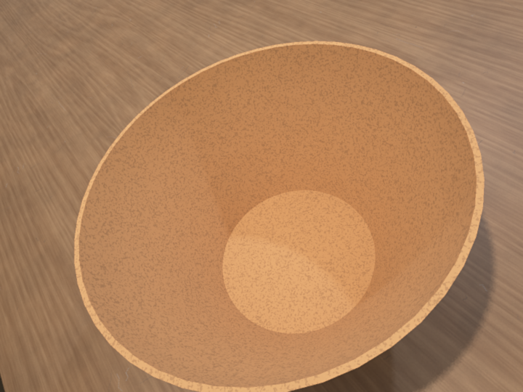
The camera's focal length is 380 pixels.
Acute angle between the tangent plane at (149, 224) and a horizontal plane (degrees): 67
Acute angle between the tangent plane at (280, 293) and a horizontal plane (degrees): 0
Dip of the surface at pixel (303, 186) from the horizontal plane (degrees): 59
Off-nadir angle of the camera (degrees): 38
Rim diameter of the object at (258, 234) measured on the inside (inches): 9.1
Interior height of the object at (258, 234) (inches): 4.6
